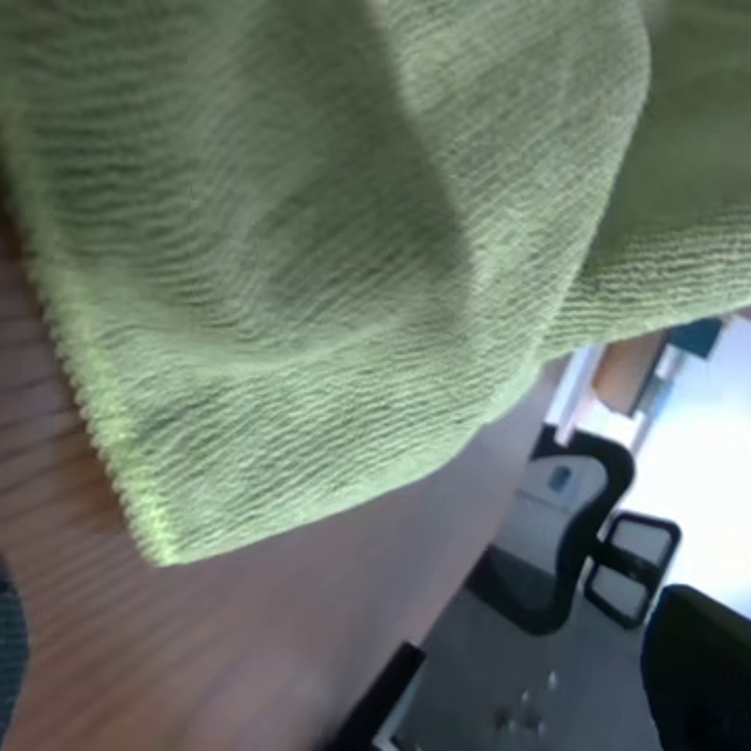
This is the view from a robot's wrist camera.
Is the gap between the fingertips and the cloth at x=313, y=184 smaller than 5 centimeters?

No

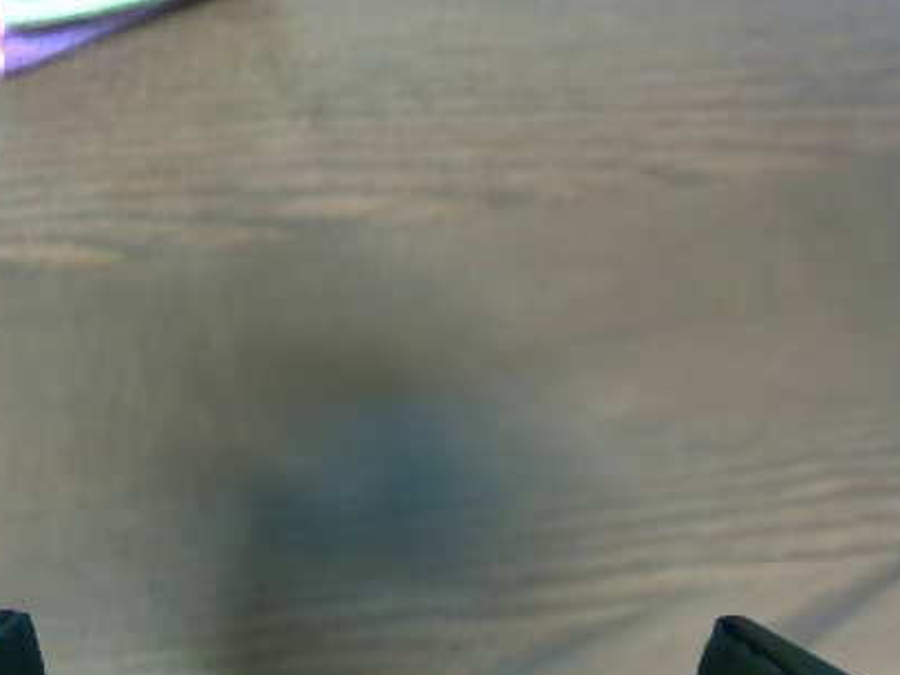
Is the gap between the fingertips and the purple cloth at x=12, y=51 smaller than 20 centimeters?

No

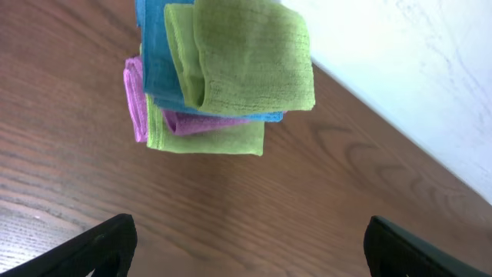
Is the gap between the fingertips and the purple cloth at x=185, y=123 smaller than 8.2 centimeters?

No

